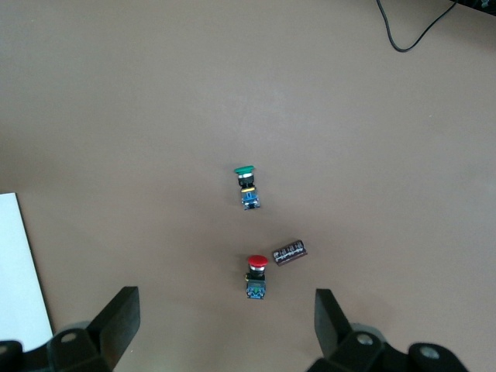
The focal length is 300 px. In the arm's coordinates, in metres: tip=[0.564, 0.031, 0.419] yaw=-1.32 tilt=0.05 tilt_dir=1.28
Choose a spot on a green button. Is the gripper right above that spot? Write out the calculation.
Green button: pixel (246, 187)
Spot straight below the gripper: (251, 200)
Offset right in the image ≈ -0.008 m
Offset up in the image ≈ 0.025 m
Image right, in the arm's axes = (cos(yaw), sin(yaw)) = (cos(-1.32), sin(-1.32)) = (0.248, -0.969)
Image up, in the arm's axes = (-sin(yaw), cos(yaw)) = (0.969, 0.248)
Move = offset right × image right + offset up × image up = -0.008 × (0.248, -0.969) + 0.025 × (0.969, 0.248) = (0.022, 0.014) m
Goal = tip + move = (0.564, 0.031) + (0.022, 0.014) = (0.586, 0.045) m
Length of the move = √(0.022² + 0.014²) = 0.026 m
Lined up (within 0.02 m)? 0.026 ≥ 0.02, so no
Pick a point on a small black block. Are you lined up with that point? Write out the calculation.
Small black block: pixel (291, 251)
Spot straight below the gripper: (251, 200)
Offset right in the image ≈ 0.074 m
Offset up in the image ≈ -0.098 m
Image right, in the arm's axes = (cos(yaw), sin(yaw)) = (cos(-1.32), sin(-1.32)) = (0.248, -0.969)
Image up, in the arm's axes = (-sin(yaw), cos(yaw)) = (0.969, 0.248)
Move = offset right × image right + offset up × image up = 0.074 × (0.248, -0.969) + (-0.098) × (0.969, 0.248) = (-0.077, -0.096) m
Goal = tip + move = (0.564, 0.031) + (-0.077, -0.096) = (0.487, -0.065) m
Length of the move = √((-0.077)² + (-0.096)²) = 0.123 m
Lined up (within 0.02 m)? 0.123 ≥ 0.02, so no
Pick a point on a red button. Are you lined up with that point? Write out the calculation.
Red button: pixel (256, 274)
Spot straight below the gripper: (251, 200)
Offset right in the image ≈ 0.008 m
Offset up in the image ≈ -0.143 m
Image right, in the arm's axes = (cos(yaw), sin(yaw)) = (cos(-1.32), sin(-1.32)) = (0.248, -0.969)
Image up, in the arm's axes = (-sin(yaw), cos(yaw)) = (0.969, 0.248)
Move = offset right × image right + offset up × image up = 0.008 × (0.248, -0.969) + (-0.143) × (0.969, 0.248) = (-0.137, -0.043) m
Goal = tip + move = (0.564, 0.031) + (-0.137, -0.043) = (0.427, -0.012) m
Length of the move = √((-0.137)² + (-0.043)²) = 0.144 m
Lined up (within 0.02 m)? 0.144 ≥ 0.02, so no
